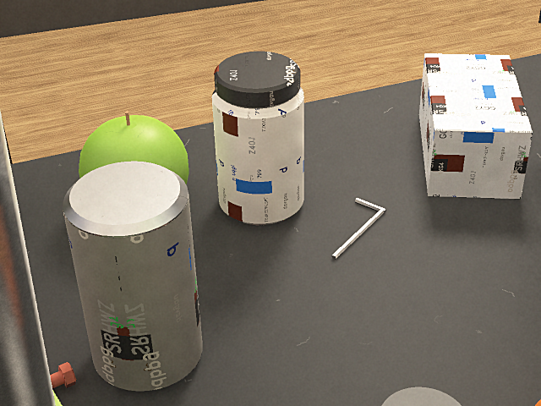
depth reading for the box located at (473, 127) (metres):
0.627
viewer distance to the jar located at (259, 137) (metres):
0.586
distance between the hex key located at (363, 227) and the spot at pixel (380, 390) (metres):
0.149
